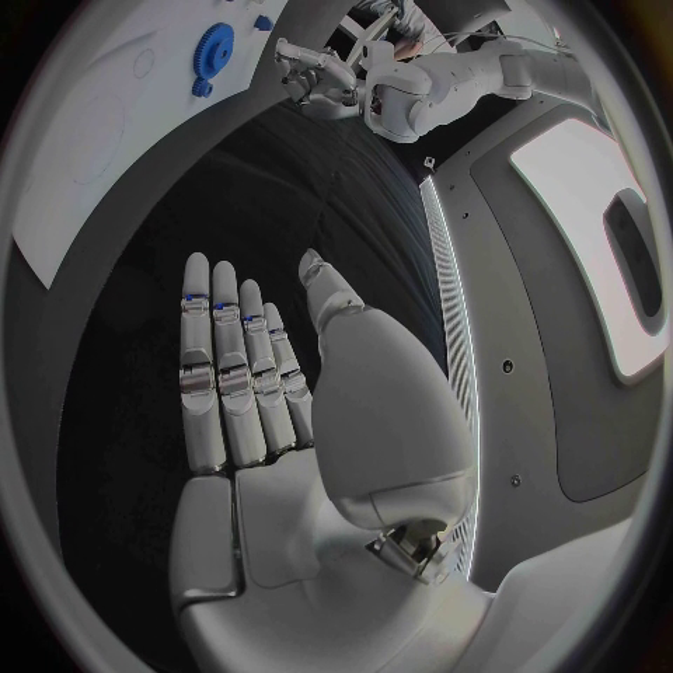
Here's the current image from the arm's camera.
Pixel (377, 206) lies at roughly 1.27 meters from the camera.
In camera coordinates, pixel (431, 157) has a depth of 2.09 meters.
Depth comparison of pixel (348, 265) and pixel (384, 232): the farther is pixel (384, 232).
Looking at pixel (269, 265) and pixel (487, 260), the camera sits closer to pixel (269, 265).
Looking through the camera, pixel (335, 218) is about 0.91 meters away.
